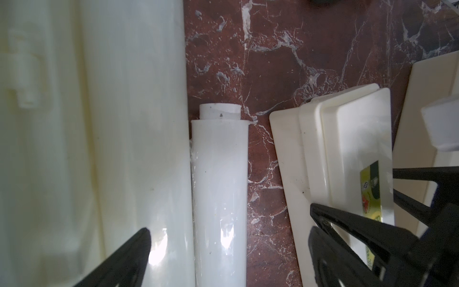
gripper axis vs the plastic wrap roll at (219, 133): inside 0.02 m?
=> no
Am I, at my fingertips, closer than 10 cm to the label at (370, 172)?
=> no
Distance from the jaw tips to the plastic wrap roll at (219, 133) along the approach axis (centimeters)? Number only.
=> 6.3
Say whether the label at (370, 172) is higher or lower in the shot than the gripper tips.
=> higher
